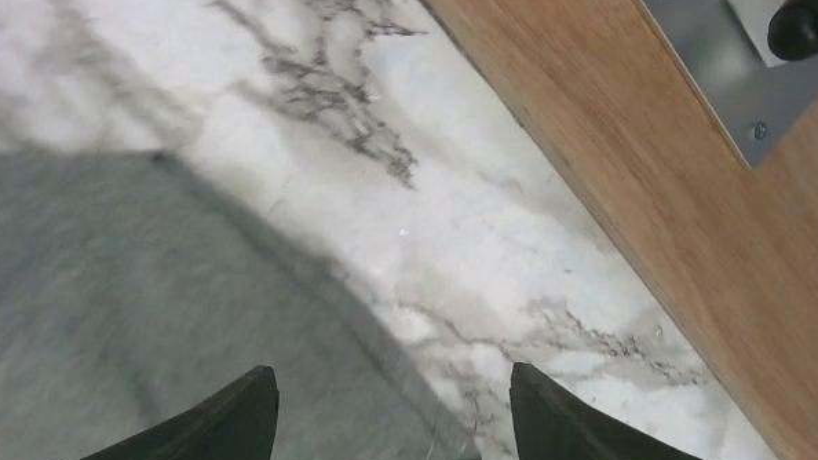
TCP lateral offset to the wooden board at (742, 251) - Right by 6.3 inches.
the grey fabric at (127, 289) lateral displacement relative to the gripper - Left by 3.7 inches.
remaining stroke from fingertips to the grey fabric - 1.8 inches.
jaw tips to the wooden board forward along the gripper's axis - 3.9 inches.
